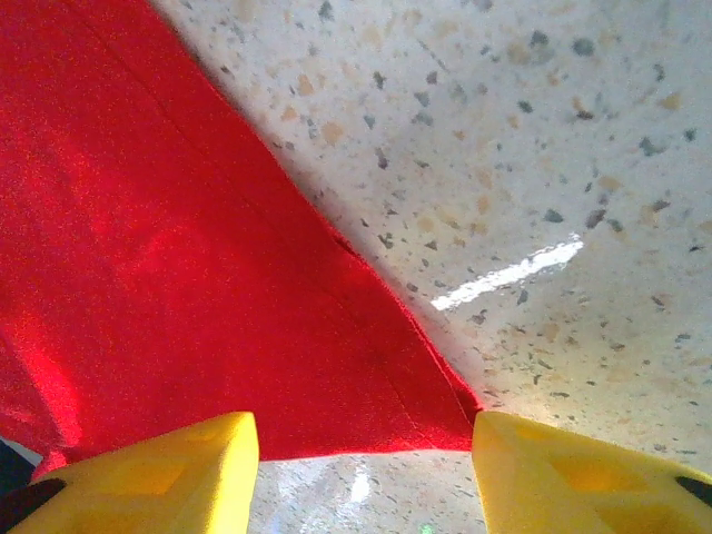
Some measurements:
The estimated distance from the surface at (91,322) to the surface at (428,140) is 166 millimetres.
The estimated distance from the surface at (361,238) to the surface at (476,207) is 25 millimetres.
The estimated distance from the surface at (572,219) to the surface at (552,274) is 11 millimetres.
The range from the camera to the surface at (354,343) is 107 millimetres.
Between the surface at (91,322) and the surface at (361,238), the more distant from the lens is the surface at (91,322).
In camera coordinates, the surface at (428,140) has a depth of 69 millimetres.
